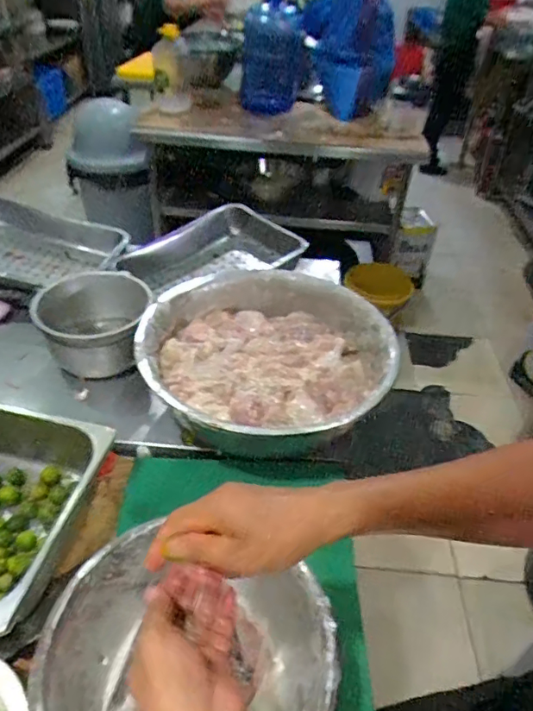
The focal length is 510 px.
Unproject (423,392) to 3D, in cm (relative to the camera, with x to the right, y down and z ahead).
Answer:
(63.9, 14.9, 205.3)

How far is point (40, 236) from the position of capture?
3.714 feet

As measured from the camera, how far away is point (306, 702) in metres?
0.495

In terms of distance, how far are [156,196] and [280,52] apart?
2.607 ft

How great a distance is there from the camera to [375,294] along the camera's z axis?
2.274 meters

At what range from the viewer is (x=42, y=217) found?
45.74 inches

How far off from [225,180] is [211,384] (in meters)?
1.848

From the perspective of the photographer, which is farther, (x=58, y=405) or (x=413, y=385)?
(x=413, y=385)

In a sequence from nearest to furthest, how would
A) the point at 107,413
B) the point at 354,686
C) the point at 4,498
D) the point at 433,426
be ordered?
the point at 354,686 < the point at 4,498 < the point at 107,413 < the point at 433,426

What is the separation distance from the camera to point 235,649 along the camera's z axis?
1.842ft

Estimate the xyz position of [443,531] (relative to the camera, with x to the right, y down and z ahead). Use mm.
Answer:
(144, 142, 410)

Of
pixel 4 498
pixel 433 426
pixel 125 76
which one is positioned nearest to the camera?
pixel 4 498

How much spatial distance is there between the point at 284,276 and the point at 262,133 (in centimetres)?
127.1

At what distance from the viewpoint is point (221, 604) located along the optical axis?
1.461ft

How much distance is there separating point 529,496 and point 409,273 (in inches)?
83.91

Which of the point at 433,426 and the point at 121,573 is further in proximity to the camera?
the point at 433,426

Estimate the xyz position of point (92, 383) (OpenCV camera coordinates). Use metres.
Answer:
(-0.285, 0.046, 0.829)

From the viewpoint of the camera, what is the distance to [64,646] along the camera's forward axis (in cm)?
48.5

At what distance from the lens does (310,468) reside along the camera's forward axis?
75.7 centimetres

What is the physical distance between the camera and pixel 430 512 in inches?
15.69

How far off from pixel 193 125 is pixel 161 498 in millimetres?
1796

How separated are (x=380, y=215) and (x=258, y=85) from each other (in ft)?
3.000
